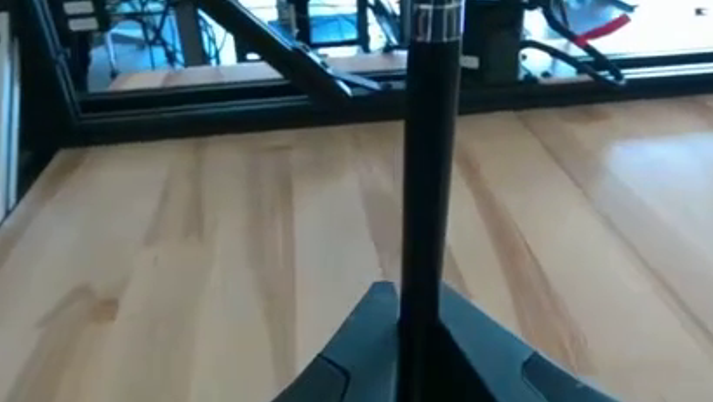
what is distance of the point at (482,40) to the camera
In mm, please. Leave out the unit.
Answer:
462
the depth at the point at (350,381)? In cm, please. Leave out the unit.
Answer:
6.7
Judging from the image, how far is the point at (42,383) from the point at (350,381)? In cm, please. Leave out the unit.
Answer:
22.9
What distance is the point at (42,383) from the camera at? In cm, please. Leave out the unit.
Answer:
24.3
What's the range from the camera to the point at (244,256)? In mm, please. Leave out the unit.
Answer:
317
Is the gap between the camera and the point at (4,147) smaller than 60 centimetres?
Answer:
yes
